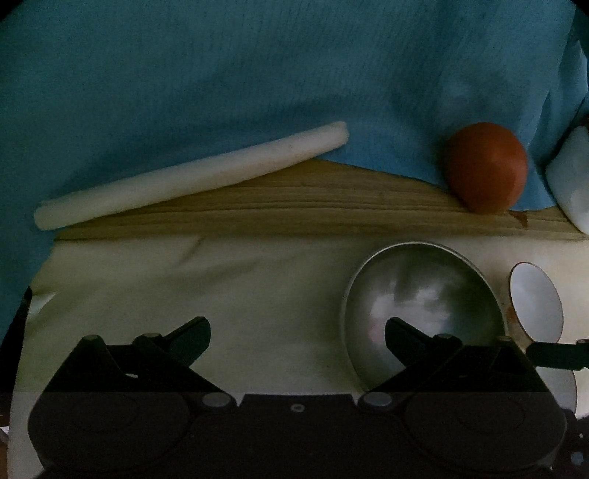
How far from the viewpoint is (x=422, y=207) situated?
0.578ft

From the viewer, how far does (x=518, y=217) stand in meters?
0.182

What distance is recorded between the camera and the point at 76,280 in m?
0.170

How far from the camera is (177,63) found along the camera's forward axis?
0.117 meters

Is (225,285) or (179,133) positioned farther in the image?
(225,285)

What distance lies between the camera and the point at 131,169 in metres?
0.155

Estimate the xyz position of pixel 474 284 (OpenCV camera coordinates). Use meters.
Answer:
(0.124, 0.020, 0.163)

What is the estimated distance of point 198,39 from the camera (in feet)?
0.361

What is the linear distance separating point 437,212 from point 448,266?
39mm

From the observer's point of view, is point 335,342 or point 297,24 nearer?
point 297,24

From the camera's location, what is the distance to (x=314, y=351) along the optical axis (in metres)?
0.178

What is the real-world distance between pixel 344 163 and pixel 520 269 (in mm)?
190

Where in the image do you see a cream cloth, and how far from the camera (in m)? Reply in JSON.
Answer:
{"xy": [184, 286], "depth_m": 0.194}

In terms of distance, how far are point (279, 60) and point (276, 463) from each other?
186 mm

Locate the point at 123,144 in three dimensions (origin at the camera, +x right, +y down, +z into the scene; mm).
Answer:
(-109, -70, 141)

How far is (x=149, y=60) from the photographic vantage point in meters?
0.107

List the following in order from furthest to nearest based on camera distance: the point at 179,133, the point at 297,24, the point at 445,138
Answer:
1. the point at 445,138
2. the point at 179,133
3. the point at 297,24

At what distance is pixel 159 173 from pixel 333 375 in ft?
0.549

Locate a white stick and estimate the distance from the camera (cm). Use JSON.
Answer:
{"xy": [184, 176], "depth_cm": 15.0}
